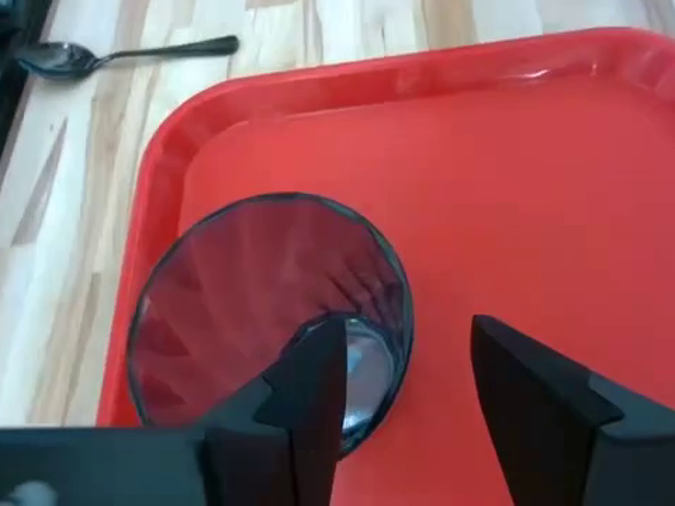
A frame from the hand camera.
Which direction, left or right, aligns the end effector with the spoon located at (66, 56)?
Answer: Left, judging by the image.
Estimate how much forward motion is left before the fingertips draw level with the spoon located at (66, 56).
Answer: 29.5 centimeters forward.
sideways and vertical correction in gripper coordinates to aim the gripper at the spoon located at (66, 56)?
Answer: Go 24.9 centimeters left and 8.3 centimeters up.
